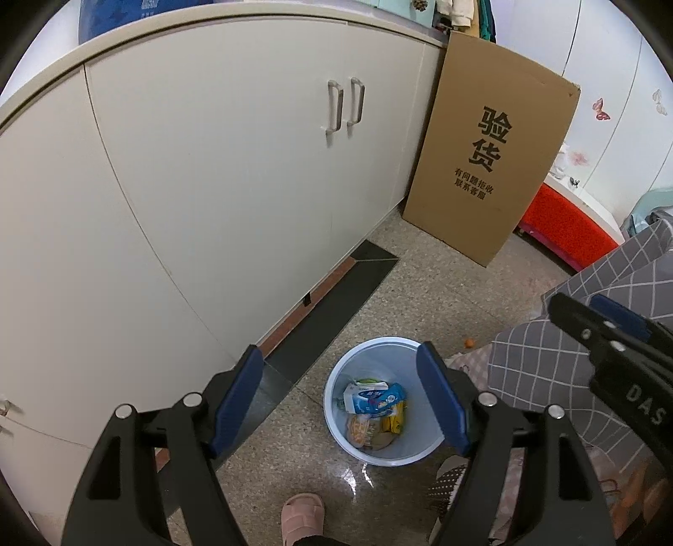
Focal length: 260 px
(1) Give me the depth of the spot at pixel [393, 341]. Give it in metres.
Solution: 0.479 metres
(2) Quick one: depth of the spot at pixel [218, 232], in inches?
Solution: 13.3 inches
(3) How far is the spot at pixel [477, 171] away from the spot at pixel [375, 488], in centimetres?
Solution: 101.9 centimetres
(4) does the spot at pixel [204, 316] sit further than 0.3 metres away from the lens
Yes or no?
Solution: yes
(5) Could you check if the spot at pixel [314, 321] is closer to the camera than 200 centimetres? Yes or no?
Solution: yes
